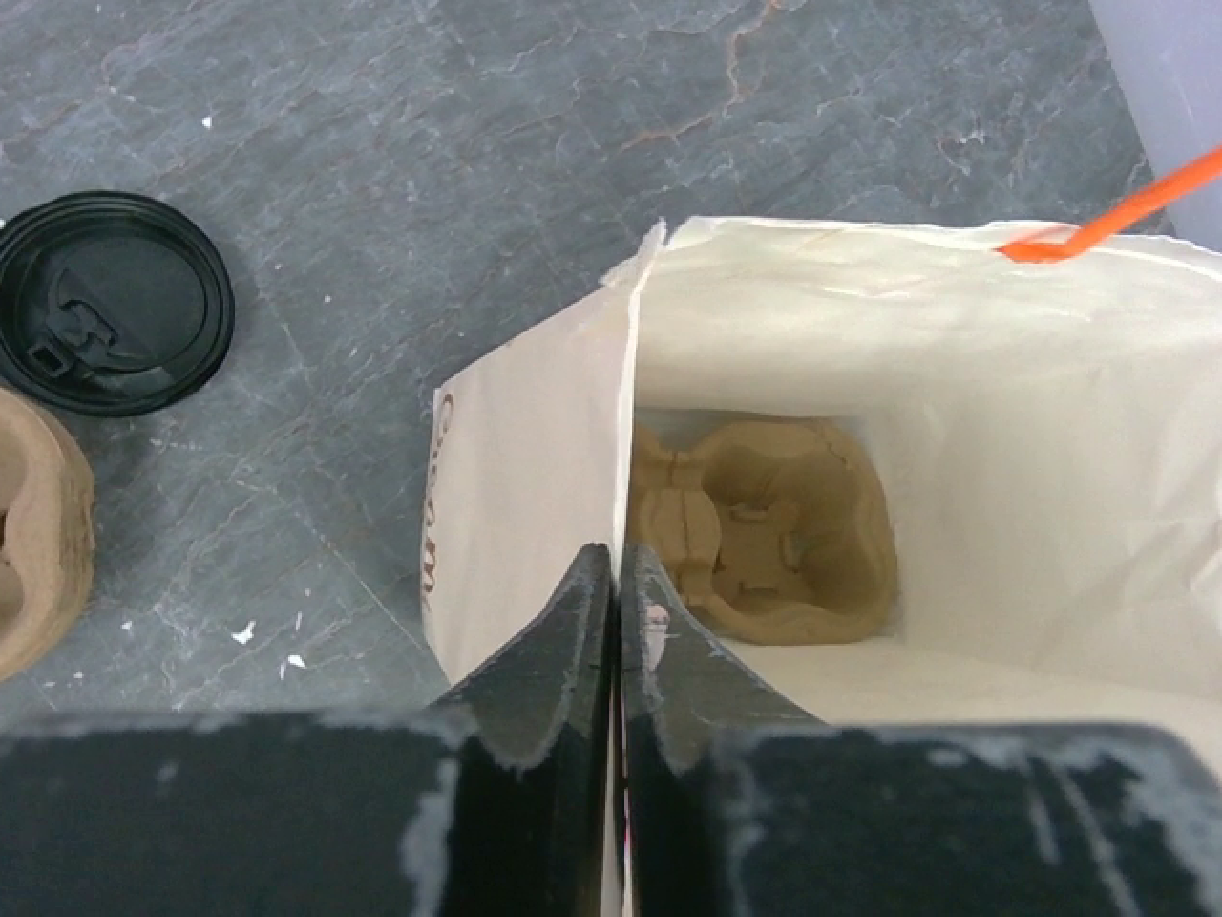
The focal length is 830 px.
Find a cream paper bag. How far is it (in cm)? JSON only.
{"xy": [1098, 602], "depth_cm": 27.3}
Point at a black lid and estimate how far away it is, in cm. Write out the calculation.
Location: (104, 304)
Opposite edges: (102, 191), (102, 415)
Size in the image = 415 - 191 = 224 px
Actual size ≈ 9.3 cm
Distance from the camera = focal length × actual size / size in the image = 830 × 9.3 / 224 = 34.5 cm
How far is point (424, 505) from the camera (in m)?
0.368
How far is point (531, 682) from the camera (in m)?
0.087
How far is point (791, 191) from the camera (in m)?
0.458
